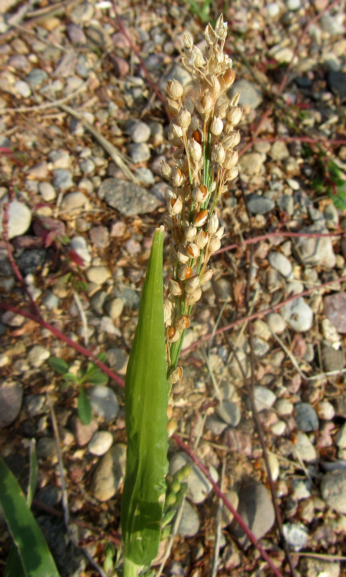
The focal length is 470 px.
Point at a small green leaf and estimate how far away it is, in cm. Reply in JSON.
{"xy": [84, 407], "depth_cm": 15.2}
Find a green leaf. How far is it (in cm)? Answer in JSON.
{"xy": [147, 423], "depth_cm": 10.4}
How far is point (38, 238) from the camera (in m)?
0.174
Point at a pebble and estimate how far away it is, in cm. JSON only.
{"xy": [254, 511], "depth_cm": 15.5}
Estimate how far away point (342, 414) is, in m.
0.178
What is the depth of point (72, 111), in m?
0.198
